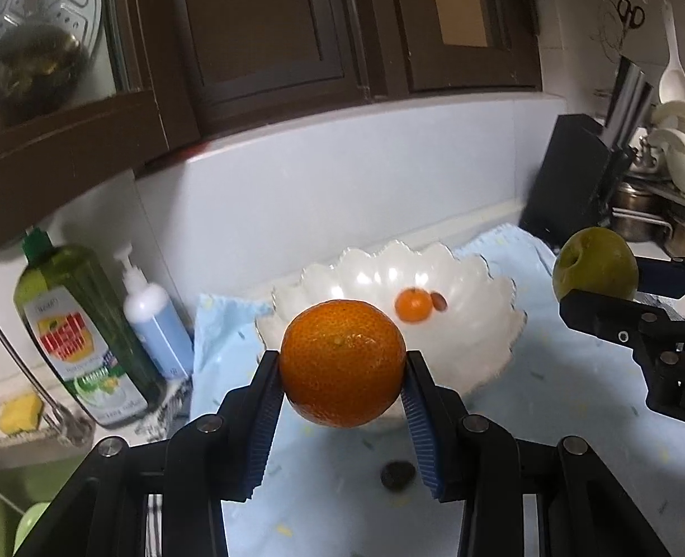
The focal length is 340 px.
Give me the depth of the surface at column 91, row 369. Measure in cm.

It's roughly 28.9 cm from the lens.

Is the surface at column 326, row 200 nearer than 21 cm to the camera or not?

no

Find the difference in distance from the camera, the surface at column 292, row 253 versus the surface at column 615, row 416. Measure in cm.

It's 22.2 cm farther away.

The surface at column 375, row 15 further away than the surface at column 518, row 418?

yes

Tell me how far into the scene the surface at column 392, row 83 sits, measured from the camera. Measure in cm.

Close to 46.7 cm.

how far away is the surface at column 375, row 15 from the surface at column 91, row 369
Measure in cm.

Roughly 60.0 cm in a straight line.

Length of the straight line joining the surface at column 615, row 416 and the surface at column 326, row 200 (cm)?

The distance is about 42.9 cm.

